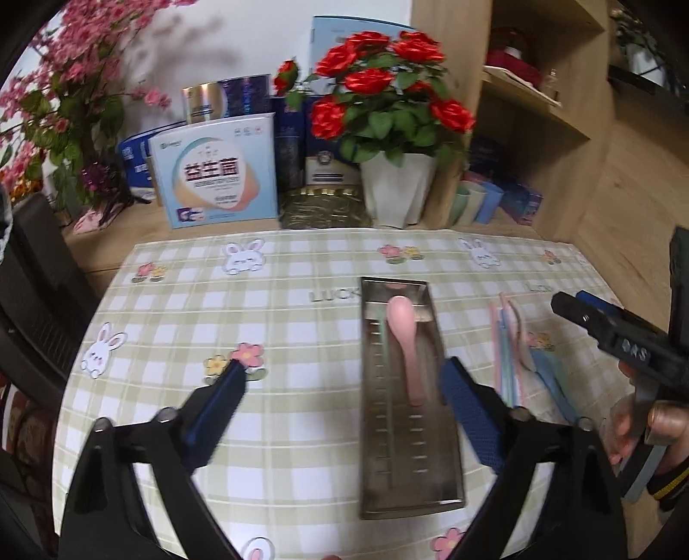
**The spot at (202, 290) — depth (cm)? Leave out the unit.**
37.0

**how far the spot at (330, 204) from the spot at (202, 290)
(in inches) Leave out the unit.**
15.3

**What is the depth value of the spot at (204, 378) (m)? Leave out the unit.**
0.270

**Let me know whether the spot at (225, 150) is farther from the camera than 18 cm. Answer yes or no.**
Yes.

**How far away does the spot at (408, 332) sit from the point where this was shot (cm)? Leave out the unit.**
32.5

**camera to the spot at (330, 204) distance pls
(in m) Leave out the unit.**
0.639

